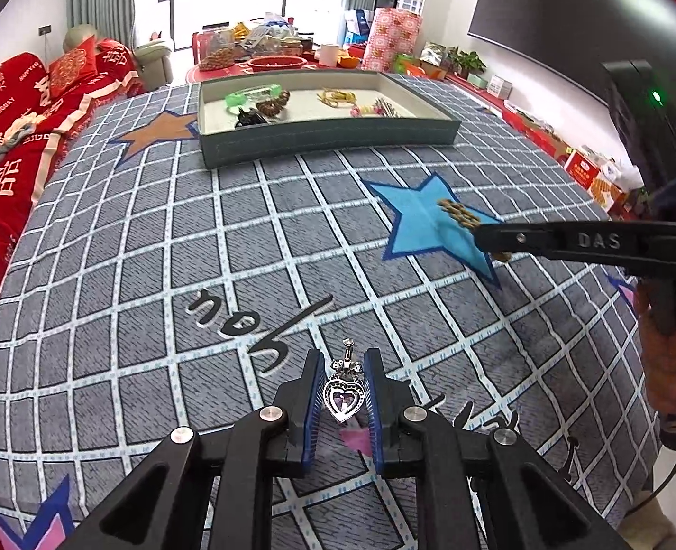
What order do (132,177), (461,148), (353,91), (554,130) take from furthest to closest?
1. (554,130)
2. (353,91)
3. (461,148)
4. (132,177)

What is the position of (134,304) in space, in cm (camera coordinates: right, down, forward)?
(-12.4, 1.7, 14.6)

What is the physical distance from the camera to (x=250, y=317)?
0.152 m

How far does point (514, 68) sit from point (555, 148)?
3.162 ft

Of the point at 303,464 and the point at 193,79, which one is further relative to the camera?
the point at 193,79

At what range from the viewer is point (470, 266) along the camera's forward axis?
0.194m

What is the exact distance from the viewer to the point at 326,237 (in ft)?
0.637

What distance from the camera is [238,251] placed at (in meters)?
0.179

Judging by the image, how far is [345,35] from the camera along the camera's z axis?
2.477 meters

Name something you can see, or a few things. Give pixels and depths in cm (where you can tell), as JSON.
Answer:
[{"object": "bracelet", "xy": [455, 212]}, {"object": "tray", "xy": [327, 136], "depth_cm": 25.5}, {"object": "silver heart pendant", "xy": [344, 397], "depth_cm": 11.7}]

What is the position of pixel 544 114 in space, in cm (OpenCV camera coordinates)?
(144.0, -114.2, 144.3)

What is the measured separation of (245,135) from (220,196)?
0.059 metres

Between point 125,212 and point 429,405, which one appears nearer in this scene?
point 429,405

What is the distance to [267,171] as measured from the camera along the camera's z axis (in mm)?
235

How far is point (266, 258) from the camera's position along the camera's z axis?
17.8 cm

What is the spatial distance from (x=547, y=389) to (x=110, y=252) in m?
0.312

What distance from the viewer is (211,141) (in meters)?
0.211

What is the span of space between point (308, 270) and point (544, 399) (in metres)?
0.169
